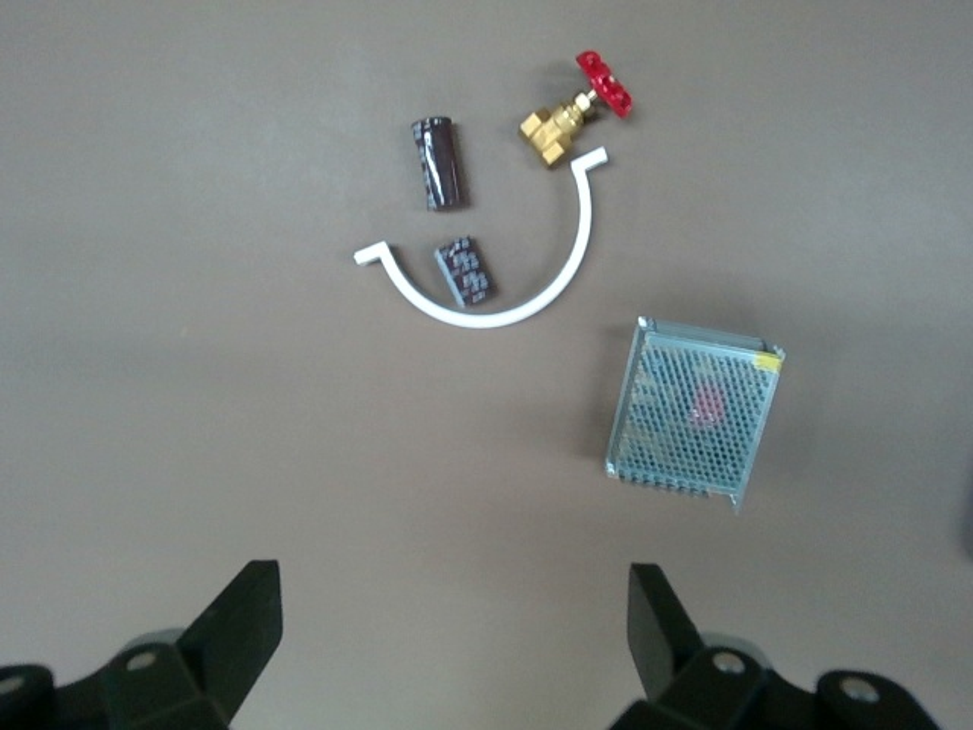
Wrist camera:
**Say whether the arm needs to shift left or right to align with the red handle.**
Right, judging by the image.

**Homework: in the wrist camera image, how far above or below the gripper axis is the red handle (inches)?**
9.5 inches up in the tool frame.

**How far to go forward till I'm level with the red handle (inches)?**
9.6 inches more.

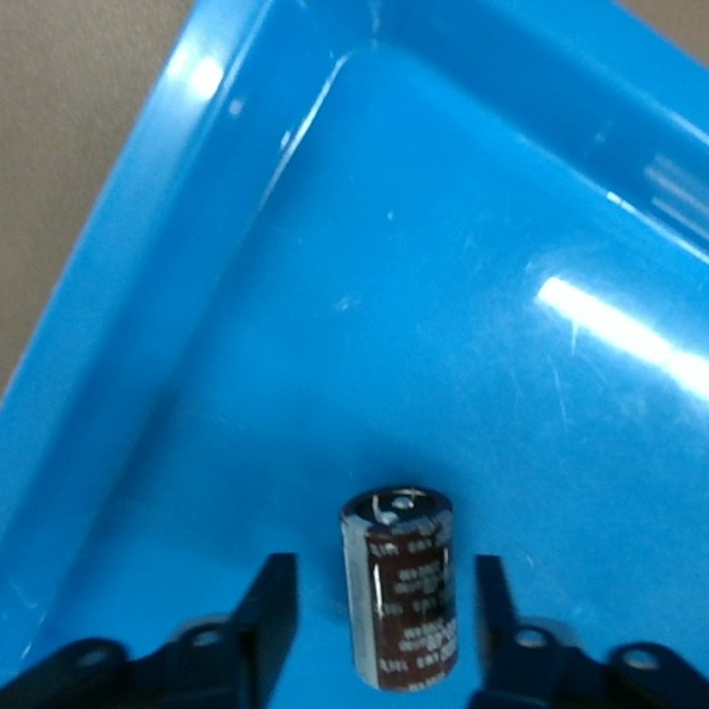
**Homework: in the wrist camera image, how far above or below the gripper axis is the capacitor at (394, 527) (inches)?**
1.0 inches up in the tool frame.

